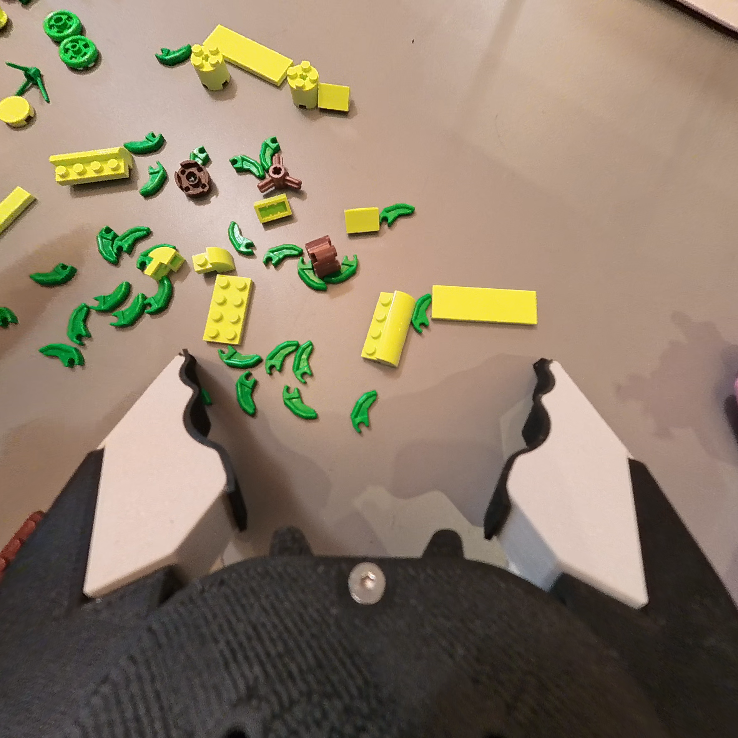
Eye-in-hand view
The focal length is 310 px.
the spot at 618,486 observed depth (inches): 3
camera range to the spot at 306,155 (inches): 6
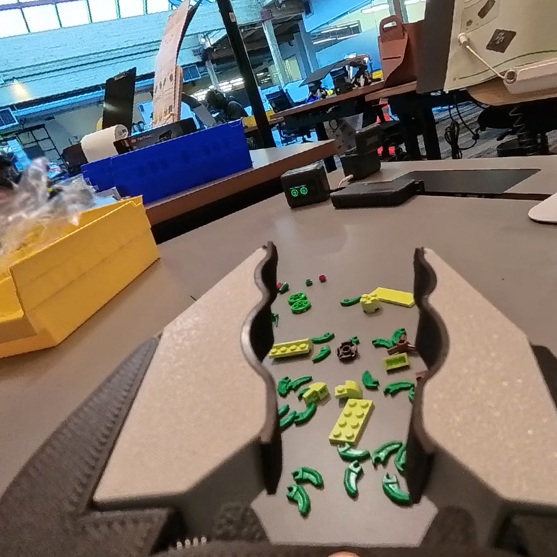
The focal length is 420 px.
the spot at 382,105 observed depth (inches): 131
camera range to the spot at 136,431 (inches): 3
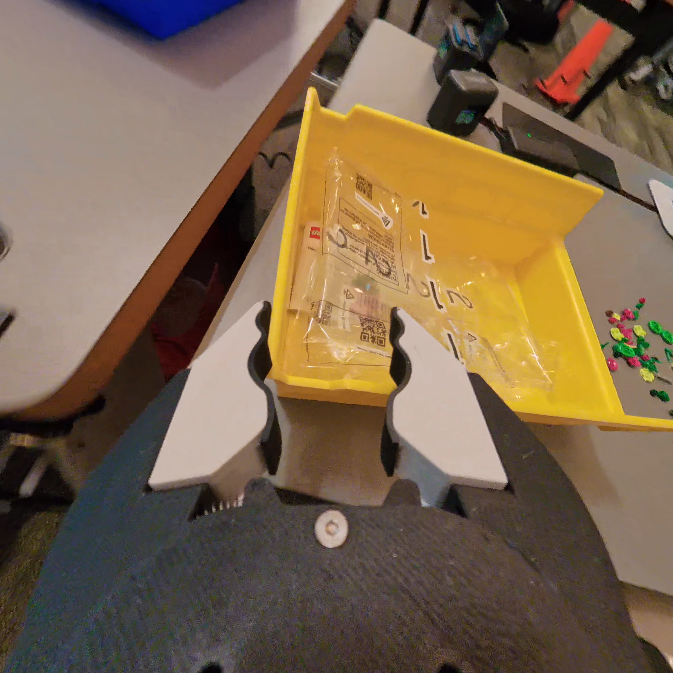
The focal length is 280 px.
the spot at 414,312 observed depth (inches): 9
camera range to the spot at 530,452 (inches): 3
